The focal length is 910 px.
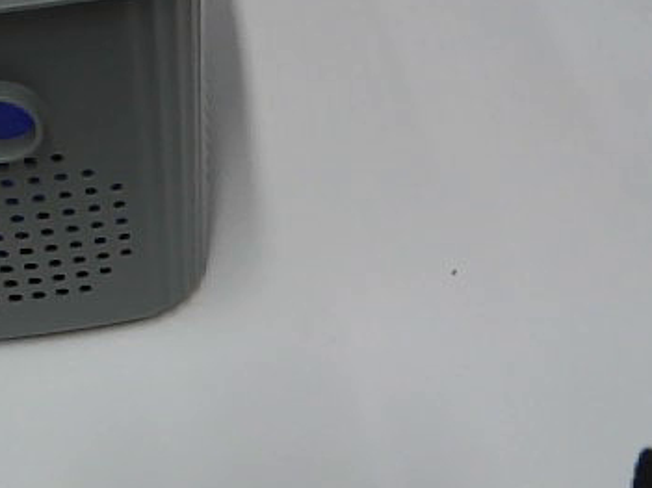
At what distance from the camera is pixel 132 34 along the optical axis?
0.315 metres

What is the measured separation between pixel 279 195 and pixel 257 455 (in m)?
0.164

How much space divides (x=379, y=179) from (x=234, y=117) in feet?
0.323

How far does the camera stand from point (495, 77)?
1.955ft

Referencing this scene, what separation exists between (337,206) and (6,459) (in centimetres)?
22.0

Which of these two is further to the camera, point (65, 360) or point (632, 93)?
point (632, 93)

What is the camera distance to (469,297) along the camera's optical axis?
1.538ft

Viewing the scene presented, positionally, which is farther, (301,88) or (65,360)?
(301,88)

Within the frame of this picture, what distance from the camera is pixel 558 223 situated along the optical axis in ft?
1.672

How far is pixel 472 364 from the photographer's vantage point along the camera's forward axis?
44.1cm

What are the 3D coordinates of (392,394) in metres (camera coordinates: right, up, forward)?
(0.031, -0.070, 0.427)

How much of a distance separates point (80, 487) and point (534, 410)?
0.206 metres

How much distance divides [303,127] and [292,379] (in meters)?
0.183

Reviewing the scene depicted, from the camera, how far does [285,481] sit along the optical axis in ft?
1.286

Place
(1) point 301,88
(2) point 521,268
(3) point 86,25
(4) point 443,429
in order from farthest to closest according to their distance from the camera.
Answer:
(1) point 301,88
(2) point 521,268
(4) point 443,429
(3) point 86,25

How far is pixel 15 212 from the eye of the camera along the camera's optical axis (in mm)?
364

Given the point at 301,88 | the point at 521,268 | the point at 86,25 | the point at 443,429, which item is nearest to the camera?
the point at 86,25

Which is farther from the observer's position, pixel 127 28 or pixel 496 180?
pixel 496 180

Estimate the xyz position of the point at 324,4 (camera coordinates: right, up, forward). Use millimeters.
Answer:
(-2, 165, 641)

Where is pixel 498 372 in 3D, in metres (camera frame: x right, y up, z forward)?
(0.081, -0.061, 0.439)

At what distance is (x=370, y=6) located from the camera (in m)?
0.642

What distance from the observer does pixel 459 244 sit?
49.4cm

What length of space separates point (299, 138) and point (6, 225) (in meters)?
0.218
